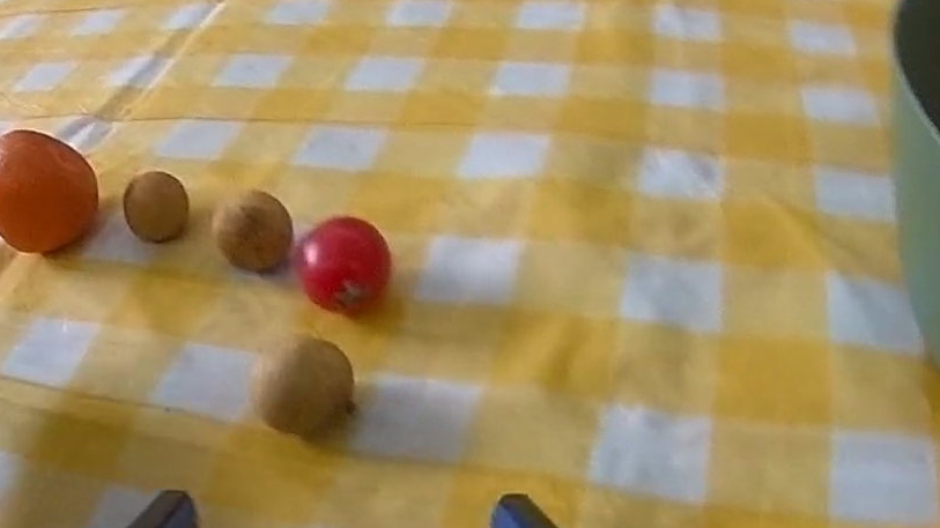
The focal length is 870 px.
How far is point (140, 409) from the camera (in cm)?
25.0
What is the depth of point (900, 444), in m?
0.191
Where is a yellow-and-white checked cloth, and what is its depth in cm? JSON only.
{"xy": [604, 109], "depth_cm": 31.4}
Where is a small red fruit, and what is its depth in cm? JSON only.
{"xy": [341, 265], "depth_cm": 25.1}
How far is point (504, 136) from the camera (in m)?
0.312
